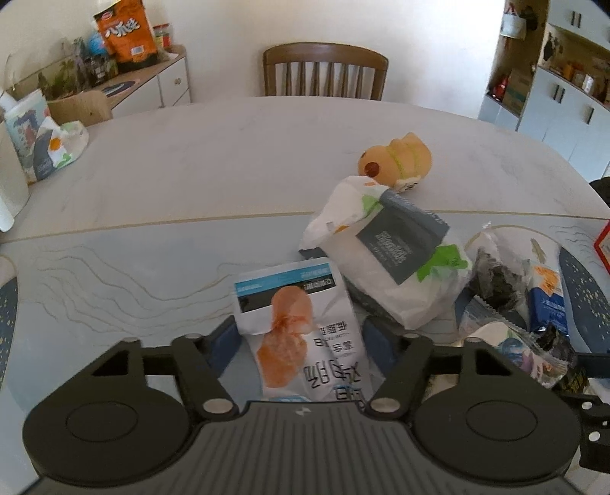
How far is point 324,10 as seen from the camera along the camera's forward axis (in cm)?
74.5

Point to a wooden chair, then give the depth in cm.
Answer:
(324, 70), 92.5 cm

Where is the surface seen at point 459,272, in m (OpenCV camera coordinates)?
(0.091, 0.012, 0.147)

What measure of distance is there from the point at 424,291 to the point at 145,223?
0.227 metres

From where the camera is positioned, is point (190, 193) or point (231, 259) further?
point (190, 193)

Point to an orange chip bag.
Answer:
[126, 36]

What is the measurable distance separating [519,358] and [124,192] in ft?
1.155

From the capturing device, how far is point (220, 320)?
16.9 cm

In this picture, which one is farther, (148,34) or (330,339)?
(148,34)

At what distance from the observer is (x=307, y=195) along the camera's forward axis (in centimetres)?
25.4

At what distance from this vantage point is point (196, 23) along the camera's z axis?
0.723m

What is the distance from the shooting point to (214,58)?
844mm

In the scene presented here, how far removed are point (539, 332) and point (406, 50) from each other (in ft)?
3.736

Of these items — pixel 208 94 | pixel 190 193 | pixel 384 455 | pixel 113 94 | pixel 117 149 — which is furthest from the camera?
pixel 208 94

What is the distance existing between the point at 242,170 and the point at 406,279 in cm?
19.8

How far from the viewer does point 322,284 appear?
0.514ft

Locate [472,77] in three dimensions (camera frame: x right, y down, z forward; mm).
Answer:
(757, -782, 927)

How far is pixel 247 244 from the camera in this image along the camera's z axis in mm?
212

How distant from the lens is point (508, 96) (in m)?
1.890
